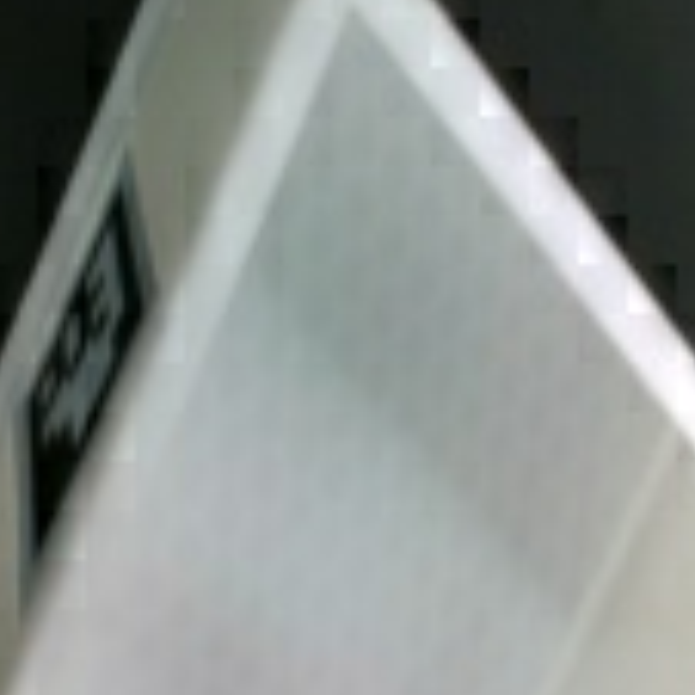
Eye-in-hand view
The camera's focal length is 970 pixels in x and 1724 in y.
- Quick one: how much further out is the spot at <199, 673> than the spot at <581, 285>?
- 4.7 centimetres
